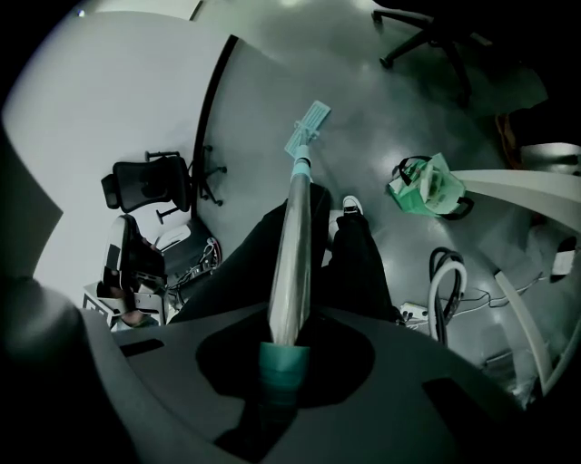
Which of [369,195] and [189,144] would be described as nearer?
[369,195]

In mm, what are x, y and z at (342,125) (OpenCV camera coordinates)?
(269, -562, 581)

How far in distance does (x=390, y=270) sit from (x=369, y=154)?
2.158ft

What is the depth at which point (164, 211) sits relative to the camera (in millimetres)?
1408

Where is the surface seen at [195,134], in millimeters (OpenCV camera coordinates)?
(-1061, -1099, 1144)

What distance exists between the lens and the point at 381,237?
2.209ft

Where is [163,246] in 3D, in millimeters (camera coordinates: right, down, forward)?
(-1663, 170, 1409)

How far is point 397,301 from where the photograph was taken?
0.718m

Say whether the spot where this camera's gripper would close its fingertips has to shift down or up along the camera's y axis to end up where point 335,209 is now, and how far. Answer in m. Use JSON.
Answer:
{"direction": "up", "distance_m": 0.189}

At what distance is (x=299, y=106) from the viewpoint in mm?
653

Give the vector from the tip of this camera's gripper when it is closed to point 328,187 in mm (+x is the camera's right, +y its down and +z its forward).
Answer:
(221, -318, 645)

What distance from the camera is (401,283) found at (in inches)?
26.49

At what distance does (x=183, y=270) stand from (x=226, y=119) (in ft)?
5.950

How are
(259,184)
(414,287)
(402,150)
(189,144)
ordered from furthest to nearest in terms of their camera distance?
(189,144), (259,184), (414,287), (402,150)

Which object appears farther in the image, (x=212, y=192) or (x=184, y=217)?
(x=184, y=217)

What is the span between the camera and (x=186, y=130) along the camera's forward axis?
1.036 m

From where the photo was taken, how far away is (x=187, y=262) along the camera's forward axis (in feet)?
4.948

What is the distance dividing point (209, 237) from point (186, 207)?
32.58 inches

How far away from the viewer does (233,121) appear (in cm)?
95.1

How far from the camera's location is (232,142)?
3.406 ft

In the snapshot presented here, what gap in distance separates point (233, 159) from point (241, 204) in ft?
1.393

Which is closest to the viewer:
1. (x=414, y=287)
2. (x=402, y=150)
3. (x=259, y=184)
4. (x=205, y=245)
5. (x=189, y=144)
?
(x=402, y=150)

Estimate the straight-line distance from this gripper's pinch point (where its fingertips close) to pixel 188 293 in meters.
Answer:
2.679

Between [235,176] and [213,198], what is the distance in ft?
1.369

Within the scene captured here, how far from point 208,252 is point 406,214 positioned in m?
2.100

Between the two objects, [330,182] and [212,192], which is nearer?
[330,182]

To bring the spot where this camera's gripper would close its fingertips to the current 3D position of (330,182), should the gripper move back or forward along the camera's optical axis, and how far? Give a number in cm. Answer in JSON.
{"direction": "forward", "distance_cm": 62.6}
